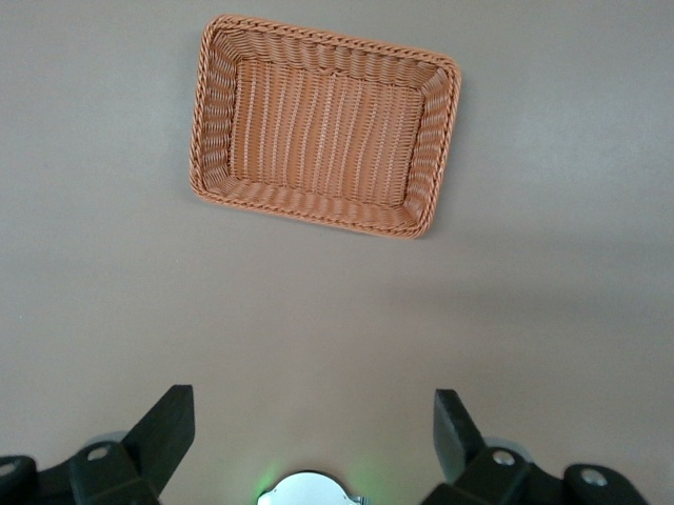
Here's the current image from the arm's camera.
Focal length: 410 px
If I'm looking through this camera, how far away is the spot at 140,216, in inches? 25
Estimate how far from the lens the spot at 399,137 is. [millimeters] 595
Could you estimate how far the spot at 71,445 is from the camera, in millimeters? 728
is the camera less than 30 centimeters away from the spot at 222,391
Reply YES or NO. NO.
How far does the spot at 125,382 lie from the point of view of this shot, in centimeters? 70
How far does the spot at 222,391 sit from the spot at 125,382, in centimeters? 17
